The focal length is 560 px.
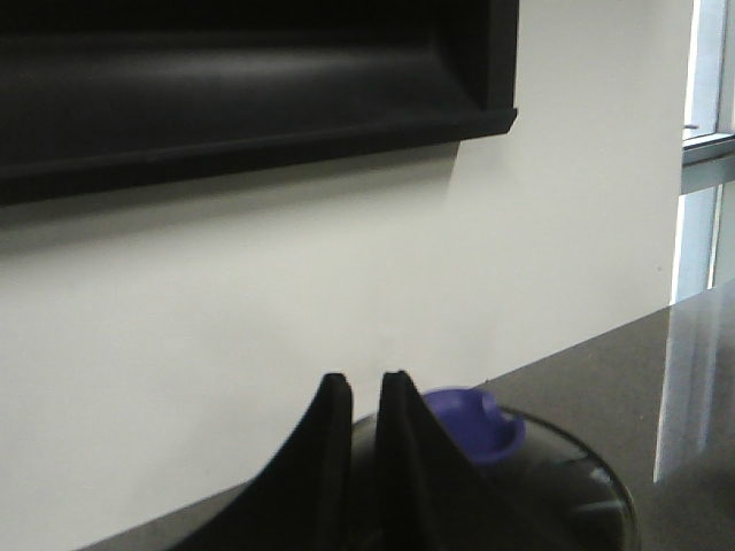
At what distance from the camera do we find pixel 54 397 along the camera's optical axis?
41.9 cm

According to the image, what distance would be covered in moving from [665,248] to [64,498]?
30.53 inches

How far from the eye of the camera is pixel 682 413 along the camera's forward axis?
0.593 m

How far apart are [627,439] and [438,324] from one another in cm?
21.4

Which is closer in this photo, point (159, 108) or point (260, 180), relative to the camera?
point (159, 108)

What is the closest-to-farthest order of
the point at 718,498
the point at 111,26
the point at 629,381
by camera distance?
1. the point at 111,26
2. the point at 718,498
3. the point at 629,381

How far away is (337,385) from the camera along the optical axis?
0.094 m

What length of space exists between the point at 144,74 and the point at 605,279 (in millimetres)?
614

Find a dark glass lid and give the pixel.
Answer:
(563,488)

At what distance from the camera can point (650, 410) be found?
60.1 centimetres

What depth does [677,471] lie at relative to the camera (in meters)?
0.515

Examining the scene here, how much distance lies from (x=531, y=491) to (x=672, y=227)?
0.594 m

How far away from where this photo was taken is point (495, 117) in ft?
1.571

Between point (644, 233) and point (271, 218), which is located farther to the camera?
point (644, 233)

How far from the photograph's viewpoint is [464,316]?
629 millimetres

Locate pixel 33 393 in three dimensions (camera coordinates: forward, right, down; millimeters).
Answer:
(411, -240, 101)

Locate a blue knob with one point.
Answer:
(477,424)

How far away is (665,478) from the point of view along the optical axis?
50.8 cm

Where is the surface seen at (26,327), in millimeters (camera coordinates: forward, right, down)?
(396, -237, 52)
